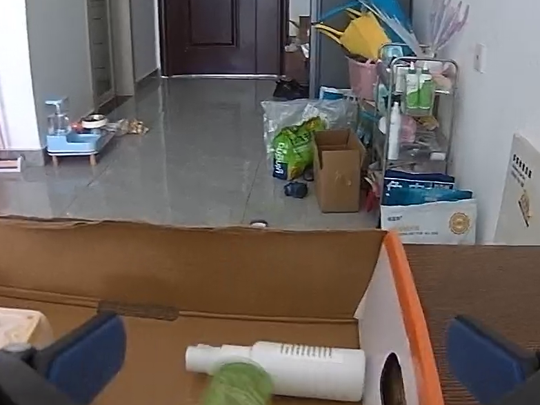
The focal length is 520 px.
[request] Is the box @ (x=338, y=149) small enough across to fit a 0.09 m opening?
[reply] No.
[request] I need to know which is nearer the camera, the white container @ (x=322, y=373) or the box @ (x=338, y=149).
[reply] The white container.
